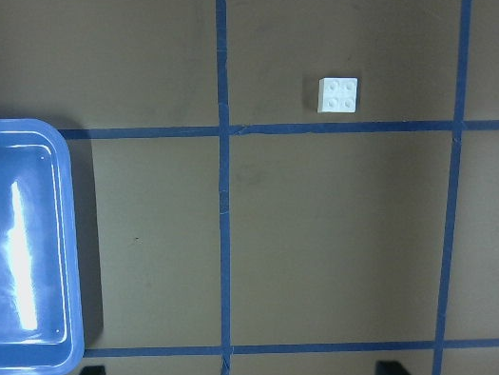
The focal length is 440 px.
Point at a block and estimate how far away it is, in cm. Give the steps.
Pixel: (337, 95)
Endpoints: (319, 94), (356, 95)
Size in the image = √((356 - 319)² + (95 - 94)²) = 37 px
Actual size ≈ 3.5 cm
Distance from the camera = focal length × actual size / size in the image = 440 × 3.5 / 37 = 41.6 cm
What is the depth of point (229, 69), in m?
0.43
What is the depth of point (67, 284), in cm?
46.6
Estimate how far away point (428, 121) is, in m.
0.45
